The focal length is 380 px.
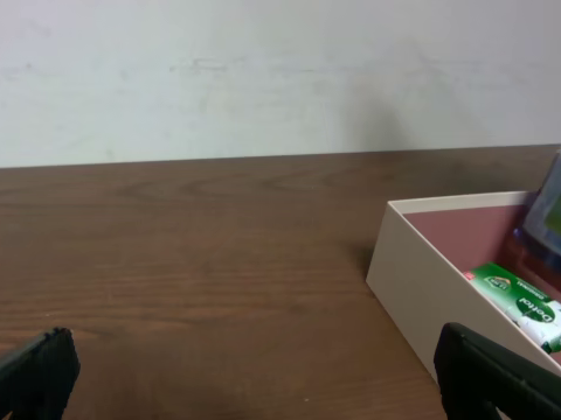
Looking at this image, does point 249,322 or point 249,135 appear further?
point 249,135

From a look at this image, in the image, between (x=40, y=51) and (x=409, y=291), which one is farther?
(x=40, y=51)

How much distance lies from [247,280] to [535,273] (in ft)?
0.956

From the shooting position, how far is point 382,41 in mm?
571

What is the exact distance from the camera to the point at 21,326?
0.291 metres

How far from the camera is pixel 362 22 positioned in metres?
0.548

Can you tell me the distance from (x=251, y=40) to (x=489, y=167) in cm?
44.5

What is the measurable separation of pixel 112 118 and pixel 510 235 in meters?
0.505

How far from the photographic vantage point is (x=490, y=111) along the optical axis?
2.259 feet

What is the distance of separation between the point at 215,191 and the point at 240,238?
0.109 m

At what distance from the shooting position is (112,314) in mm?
313

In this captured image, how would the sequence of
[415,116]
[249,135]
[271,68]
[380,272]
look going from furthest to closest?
[415,116]
[249,135]
[271,68]
[380,272]

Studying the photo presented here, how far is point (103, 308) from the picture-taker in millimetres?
318

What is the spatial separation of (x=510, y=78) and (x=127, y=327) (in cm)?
69.9

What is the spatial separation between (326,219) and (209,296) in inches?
7.55

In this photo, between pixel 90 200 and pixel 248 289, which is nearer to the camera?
pixel 248 289

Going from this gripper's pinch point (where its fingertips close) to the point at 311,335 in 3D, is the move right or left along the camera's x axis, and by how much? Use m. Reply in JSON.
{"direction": "right", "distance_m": 0.034}

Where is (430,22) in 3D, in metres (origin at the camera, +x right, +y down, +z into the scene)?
(0.220, -0.277, 0.577)

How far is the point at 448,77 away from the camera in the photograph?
24.88 inches

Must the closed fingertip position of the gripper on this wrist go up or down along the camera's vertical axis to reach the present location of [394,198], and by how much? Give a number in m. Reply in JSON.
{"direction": "up", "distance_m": 0.049}

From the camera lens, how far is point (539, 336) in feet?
0.968

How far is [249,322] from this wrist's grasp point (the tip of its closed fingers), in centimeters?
23.8

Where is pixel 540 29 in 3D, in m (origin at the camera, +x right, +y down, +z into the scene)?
(0.408, -0.285, 0.631)

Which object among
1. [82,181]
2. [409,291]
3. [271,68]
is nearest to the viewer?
[409,291]

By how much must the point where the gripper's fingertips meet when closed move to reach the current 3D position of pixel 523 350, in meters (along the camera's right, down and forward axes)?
(0.139, 0.042, 0.119)

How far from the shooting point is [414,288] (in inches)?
12.08

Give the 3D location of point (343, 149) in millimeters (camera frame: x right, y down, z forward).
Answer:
(103, -101, 649)
